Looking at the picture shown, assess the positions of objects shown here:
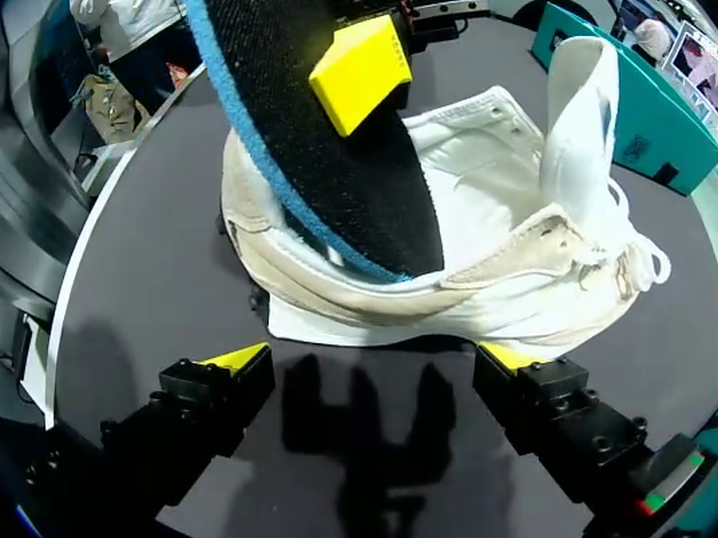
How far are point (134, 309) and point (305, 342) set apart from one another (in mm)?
149

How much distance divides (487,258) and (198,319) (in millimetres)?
182

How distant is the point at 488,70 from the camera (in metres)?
0.32

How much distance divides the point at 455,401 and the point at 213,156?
0.953ft

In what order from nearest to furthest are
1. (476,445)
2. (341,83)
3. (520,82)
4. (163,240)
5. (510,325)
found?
(341,83) < (510,325) < (476,445) < (163,240) < (520,82)

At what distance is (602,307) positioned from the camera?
0.12 meters

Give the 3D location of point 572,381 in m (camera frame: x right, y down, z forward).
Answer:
(0.062, 0.035, 0.061)

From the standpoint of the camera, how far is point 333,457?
0.14 m

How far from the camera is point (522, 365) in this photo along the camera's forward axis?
0.08 meters

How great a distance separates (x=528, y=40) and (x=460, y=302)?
770mm

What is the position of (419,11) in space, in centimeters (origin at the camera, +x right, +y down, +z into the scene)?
(2.8, -12.7, 9.4)

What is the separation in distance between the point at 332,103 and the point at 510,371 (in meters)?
0.10

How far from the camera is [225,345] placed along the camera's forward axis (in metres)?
0.17

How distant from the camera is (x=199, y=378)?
0.07 metres

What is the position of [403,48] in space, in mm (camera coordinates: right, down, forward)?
(15, -77, 76)

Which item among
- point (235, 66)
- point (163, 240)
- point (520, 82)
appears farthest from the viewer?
point (520, 82)

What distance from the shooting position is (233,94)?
0.137ft

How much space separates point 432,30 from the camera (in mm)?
104

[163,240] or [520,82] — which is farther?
[520,82]

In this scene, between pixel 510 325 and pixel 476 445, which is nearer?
pixel 510 325

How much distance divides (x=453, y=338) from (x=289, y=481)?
0.14 metres

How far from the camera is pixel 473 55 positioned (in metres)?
0.34
